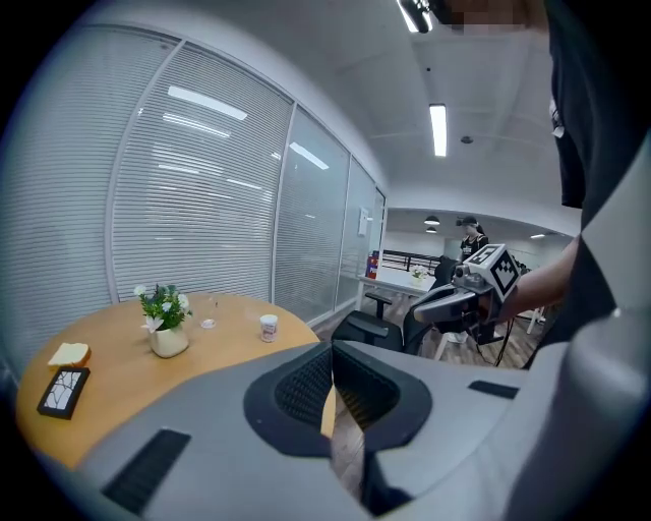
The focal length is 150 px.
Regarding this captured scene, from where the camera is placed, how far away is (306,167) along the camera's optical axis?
1.36 m

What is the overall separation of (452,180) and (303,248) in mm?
3799

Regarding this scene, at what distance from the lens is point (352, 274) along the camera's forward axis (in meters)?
2.57

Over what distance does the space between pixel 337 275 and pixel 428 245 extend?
3.69 meters

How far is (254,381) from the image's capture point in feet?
0.17

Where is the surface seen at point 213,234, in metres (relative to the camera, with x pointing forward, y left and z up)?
(0.843, 0.728, 0.174)

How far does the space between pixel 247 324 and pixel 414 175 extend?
436.9 centimetres

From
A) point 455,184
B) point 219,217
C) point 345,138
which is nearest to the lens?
point 219,217

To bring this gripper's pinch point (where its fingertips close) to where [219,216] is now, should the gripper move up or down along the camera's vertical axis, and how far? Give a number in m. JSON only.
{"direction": "up", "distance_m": 0.348}

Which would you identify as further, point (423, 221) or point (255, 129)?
point (423, 221)

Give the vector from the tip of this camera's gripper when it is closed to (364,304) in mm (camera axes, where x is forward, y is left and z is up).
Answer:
(2601, -680, -738)

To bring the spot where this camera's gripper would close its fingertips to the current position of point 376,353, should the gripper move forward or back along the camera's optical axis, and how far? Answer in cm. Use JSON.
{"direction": "back", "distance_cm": 2.6}

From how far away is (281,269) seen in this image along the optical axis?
52.59 inches

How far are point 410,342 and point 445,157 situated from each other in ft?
12.35

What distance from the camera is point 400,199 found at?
3.50 metres

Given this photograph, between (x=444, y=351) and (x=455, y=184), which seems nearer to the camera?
(x=444, y=351)

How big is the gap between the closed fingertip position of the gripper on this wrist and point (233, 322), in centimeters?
56.8

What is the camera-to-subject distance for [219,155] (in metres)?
0.75

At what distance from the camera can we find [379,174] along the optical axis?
9.754 feet

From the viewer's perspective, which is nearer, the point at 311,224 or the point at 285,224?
the point at 285,224

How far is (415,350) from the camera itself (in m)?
0.77

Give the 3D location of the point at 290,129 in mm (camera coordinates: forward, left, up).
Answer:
(1096, 325, 1173)

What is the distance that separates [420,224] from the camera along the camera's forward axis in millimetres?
4275

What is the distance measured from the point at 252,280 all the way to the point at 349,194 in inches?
67.96

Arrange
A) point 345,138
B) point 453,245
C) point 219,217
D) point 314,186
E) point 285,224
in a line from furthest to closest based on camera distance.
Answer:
point 453,245
point 345,138
point 314,186
point 285,224
point 219,217

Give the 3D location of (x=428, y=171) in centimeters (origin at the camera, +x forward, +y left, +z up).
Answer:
(300.4, -246.0, 218.9)

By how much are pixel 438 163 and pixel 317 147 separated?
3.12m
